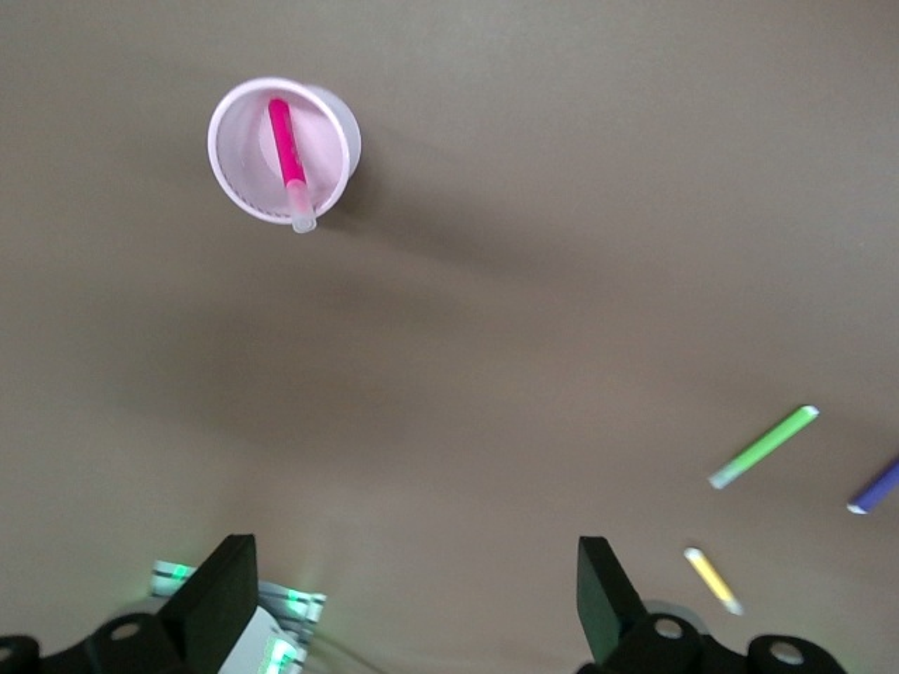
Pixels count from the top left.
Q: fingertips—the pink marker distance? Use millimeters. A rough figure will do. Don't use digits.
A: Two hundred sixty-five millimetres.
